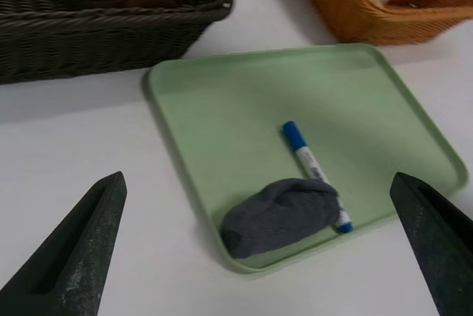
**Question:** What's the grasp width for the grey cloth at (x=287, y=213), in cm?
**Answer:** roughly 5.7 centimeters

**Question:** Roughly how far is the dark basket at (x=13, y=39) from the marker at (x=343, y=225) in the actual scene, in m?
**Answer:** roughly 0.354 meters

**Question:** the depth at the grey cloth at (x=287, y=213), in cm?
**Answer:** roughly 32.6 centimeters

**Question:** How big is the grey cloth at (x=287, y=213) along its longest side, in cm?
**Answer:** roughly 12.1 centimeters

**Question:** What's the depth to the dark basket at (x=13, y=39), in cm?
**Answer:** roughly 29.4 centimeters

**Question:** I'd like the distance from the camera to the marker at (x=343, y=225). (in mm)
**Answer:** roughly 378 millimeters

